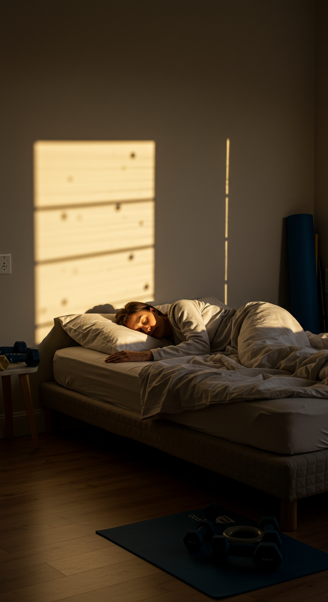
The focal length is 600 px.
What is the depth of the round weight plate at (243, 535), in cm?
196.6
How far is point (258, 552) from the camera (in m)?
1.845
